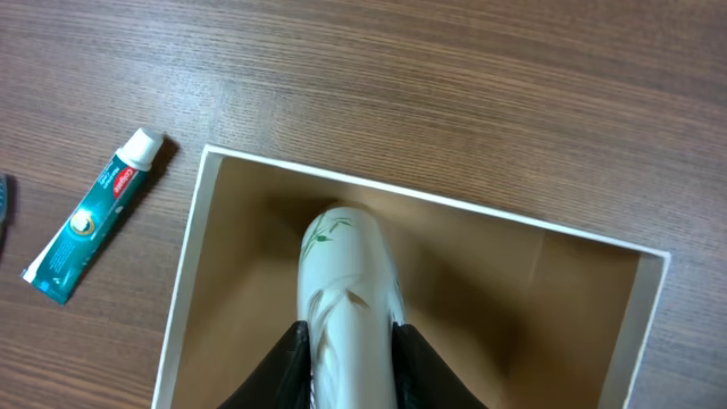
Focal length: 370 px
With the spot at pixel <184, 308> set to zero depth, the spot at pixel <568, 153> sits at 8.3cm.
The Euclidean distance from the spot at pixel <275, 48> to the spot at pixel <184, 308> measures 17.3cm.
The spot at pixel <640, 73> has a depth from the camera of 23.0cm.
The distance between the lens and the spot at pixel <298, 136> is 24.6cm.
